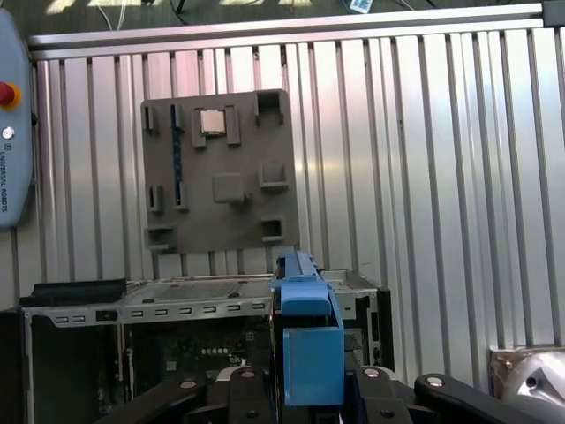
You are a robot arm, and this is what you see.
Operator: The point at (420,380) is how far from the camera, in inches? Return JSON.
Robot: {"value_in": 4.4}
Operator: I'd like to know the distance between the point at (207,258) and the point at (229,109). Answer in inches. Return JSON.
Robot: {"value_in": 8.2}
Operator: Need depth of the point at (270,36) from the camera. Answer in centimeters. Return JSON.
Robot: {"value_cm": 50.2}
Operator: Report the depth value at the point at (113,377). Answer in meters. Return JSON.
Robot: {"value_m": 0.463}
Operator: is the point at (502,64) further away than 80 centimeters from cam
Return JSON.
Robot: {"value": false}
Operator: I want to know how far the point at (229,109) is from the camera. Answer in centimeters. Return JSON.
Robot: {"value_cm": 48.3}
